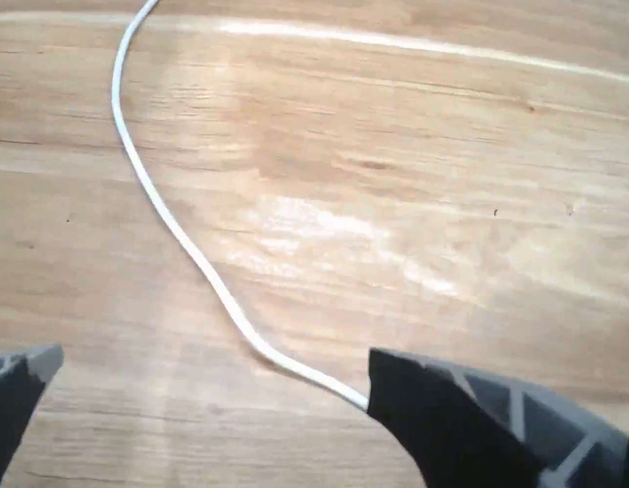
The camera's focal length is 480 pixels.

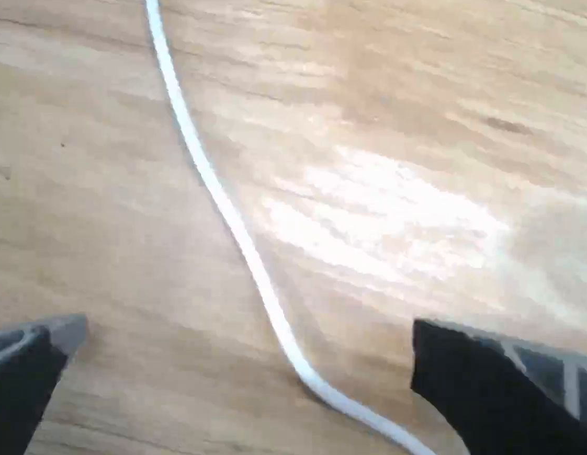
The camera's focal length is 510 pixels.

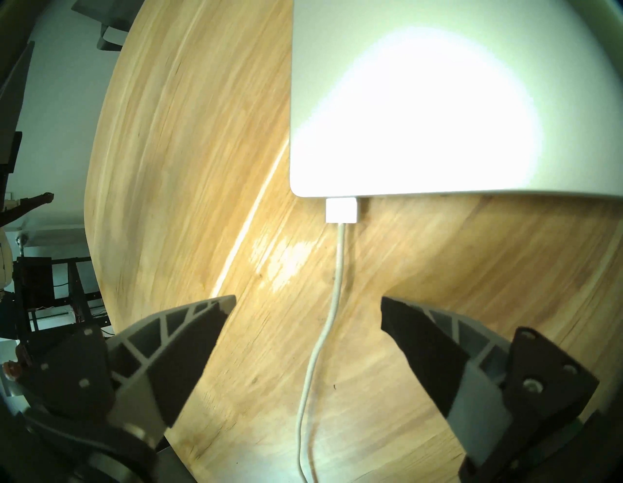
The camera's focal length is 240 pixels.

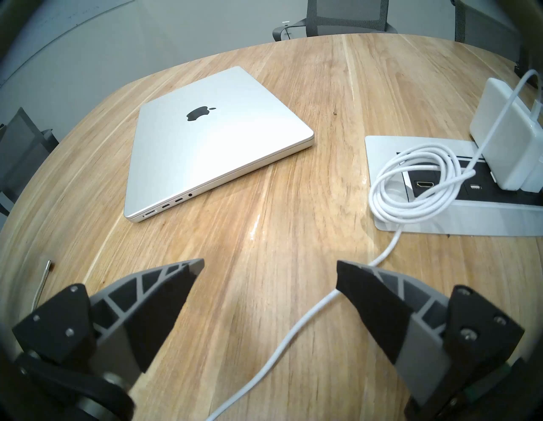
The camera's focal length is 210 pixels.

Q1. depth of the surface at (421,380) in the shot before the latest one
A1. I'd say 8.1 cm.

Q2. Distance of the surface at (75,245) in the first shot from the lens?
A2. Maybe 17.3 cm.

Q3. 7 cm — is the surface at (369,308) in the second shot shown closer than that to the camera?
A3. no

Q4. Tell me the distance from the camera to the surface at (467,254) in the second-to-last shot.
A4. 9.7 cm.

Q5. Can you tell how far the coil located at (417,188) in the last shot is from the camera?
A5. The depth is 17.1 cm.

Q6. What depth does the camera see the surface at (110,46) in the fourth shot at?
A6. Roughly 173.8 cm from the viewpoint.

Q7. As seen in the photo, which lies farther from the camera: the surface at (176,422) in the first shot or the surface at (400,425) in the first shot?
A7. The surface at (176,422) in the first shot is farther.

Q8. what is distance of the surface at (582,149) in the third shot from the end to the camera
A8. That's 15.0 cm.

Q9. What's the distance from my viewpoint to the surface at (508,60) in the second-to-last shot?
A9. Approximately 6.9 cm.

